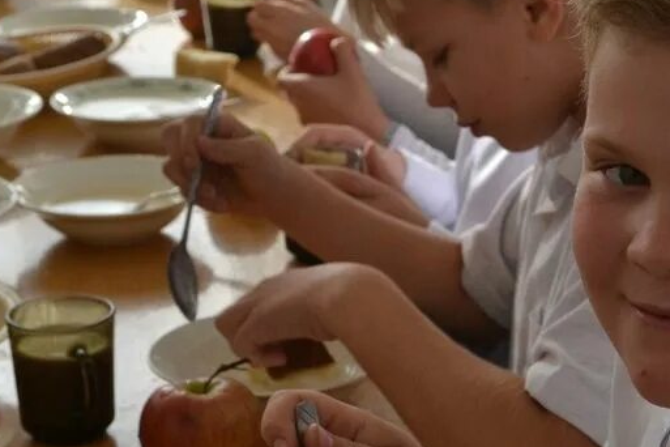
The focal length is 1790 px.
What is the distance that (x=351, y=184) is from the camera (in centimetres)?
209

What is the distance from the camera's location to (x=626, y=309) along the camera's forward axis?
1.00 m

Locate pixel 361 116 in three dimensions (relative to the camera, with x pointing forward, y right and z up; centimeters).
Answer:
(242, 4, 14)

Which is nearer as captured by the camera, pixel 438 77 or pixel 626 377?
pixel 626 377

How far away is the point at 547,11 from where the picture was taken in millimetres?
1604

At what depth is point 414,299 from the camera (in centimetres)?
196

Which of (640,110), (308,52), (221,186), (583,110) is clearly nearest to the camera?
(640,110)

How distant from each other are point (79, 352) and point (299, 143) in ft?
2.46

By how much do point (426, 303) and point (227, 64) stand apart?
28.1 inches

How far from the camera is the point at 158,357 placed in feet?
5.32

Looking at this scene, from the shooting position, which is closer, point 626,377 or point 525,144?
point 626,377

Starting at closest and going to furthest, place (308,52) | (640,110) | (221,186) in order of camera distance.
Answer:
(640,110), (221,186), (308,52)

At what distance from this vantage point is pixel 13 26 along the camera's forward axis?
9.14ft

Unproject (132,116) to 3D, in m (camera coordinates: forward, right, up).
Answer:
(2.30, -0.26, 0.13)

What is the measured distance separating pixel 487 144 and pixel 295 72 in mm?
387

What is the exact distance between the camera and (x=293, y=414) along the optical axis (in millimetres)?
1186

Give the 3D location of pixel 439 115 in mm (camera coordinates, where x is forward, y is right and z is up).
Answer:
(2651, 155, 160)

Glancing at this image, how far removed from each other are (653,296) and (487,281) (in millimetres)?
978

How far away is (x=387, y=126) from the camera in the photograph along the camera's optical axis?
2448 millimetres

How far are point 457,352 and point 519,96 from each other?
0.24 m

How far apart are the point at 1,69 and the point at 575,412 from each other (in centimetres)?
123

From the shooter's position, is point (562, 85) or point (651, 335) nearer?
point (651, 335)

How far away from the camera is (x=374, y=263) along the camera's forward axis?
1.93 metres
